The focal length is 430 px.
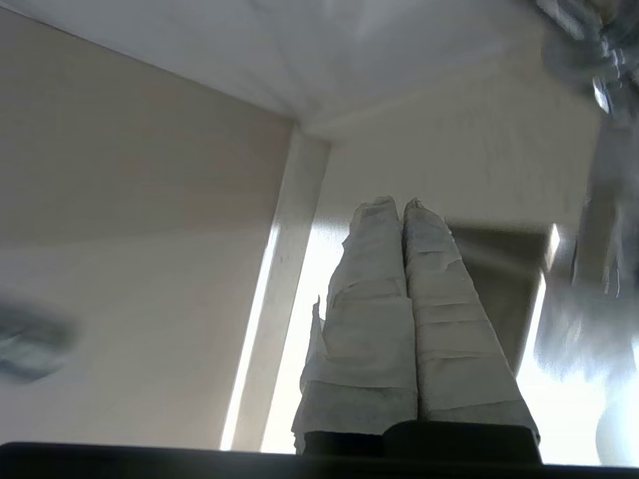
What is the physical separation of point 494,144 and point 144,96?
358 millimetres

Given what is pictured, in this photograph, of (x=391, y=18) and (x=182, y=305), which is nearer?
(x=391, y=18)

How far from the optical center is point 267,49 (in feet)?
1.184

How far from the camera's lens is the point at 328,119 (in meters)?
0.472

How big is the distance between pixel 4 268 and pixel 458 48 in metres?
0.435

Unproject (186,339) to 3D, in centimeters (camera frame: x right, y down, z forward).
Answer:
(-14.9, 11.3, 49.9)

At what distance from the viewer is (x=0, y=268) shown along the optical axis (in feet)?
1.376

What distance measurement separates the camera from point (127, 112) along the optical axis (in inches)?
17.80

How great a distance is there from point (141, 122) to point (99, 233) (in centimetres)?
12.0

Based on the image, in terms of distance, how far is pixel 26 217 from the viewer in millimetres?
425

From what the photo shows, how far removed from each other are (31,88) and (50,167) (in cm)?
7.2

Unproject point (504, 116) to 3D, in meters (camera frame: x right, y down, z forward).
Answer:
(0.117, -0.078, 0.263)

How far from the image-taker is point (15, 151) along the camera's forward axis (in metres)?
0.417

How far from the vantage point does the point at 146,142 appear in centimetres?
46.3

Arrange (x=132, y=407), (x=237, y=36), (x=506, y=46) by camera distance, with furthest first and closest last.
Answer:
(x=132, y=407), (x=237, y=36), (x=506, y=46)

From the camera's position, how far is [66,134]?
17.00 inches

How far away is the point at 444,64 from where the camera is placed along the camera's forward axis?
0.301m

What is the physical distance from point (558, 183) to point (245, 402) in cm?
43.0

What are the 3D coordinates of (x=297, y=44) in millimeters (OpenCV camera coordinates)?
(-16, -152, 339)

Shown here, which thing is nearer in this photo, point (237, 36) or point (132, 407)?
point (237, 36)

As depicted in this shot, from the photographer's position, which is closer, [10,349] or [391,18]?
[391,18]

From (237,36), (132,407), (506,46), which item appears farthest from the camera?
(132,407)

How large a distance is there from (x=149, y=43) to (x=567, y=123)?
1.186 ft
